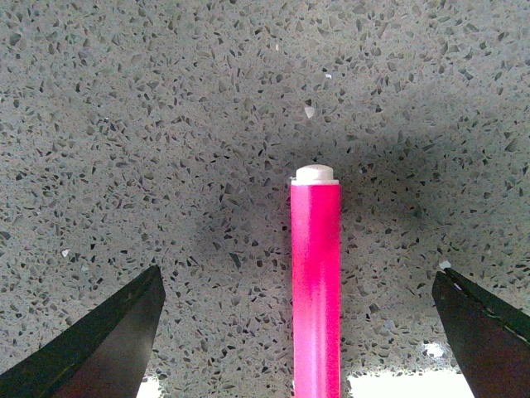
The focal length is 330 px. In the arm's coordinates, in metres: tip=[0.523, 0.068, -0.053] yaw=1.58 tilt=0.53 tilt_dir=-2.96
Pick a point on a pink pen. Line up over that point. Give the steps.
Pink pen: at (315, 192)
Where the gripper would land: (291, 274)
Error right in the image ≈ 0.007 m
Error up in the image ≈ 0.026 m
Image right, in the arm's axes = (cos(yaw), sin(yaw)) = (cos(1.58), sin(1.58)) = (-0.009, 1.000)
Image up, in the arm's axes = (-sin(yaw), cos(yaw)) = (-1.000, -0.009)
Move = error right · image right + error up · image up = 0.007 · (-0.009, 1.000) + 0.026 · (-1.000, -0.009) = (-0.026, 0.007) m
Goal = tip + move = (0.523, 0.068) + (-0.026, 0.007) = (0.497, 0.075) m
Length of the move = √((-0.026)² + 0.007²) = 0.027 m
Already lined up (within 0.02 m)? 0.027 ≥ 0.02, so no
